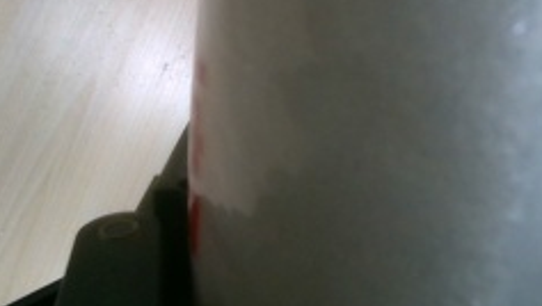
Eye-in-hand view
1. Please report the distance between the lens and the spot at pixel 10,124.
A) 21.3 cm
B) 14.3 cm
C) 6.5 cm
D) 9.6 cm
A
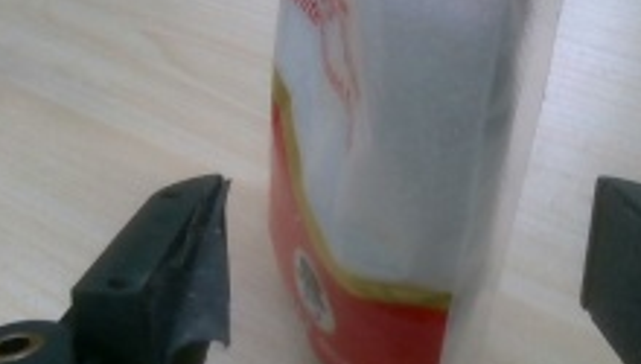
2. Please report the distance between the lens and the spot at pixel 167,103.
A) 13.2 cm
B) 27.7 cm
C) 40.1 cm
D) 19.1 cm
B
